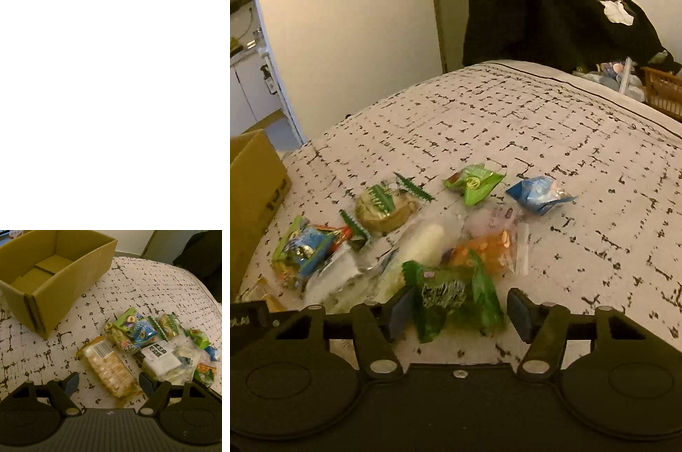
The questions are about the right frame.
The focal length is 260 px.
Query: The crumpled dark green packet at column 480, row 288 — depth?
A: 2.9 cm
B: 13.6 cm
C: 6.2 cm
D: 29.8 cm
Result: B
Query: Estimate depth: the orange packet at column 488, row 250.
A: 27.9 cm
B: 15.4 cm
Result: B
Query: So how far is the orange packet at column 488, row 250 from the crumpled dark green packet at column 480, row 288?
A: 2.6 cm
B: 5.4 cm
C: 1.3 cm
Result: A
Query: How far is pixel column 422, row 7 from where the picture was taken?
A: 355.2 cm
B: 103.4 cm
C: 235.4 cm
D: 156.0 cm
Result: B
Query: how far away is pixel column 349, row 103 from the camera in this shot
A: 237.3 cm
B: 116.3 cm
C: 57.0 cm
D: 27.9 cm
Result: B
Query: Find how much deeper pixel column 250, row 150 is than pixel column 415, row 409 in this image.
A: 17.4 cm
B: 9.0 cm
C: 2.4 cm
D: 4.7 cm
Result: A
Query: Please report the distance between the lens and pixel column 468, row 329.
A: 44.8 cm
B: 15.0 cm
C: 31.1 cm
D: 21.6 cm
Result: B
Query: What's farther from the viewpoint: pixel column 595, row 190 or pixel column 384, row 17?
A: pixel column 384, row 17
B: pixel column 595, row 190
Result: A
